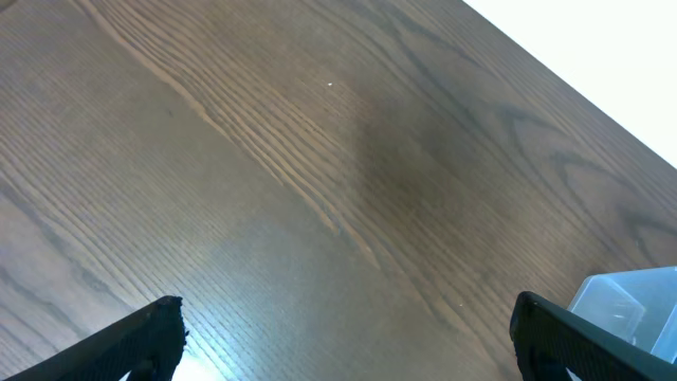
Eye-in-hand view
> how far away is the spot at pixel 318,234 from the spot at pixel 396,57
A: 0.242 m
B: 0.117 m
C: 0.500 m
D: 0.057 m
A
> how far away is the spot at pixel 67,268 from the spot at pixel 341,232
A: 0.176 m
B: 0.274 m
B
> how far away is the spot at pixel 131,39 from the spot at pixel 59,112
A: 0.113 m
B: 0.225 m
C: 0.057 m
A
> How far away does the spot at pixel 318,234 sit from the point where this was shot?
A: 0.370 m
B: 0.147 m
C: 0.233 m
A
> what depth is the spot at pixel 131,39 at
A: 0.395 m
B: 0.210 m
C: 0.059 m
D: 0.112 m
A
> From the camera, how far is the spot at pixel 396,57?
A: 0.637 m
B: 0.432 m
B
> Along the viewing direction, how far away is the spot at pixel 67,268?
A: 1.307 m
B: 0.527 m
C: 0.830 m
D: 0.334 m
D
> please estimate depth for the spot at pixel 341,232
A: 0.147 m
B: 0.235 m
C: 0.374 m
C
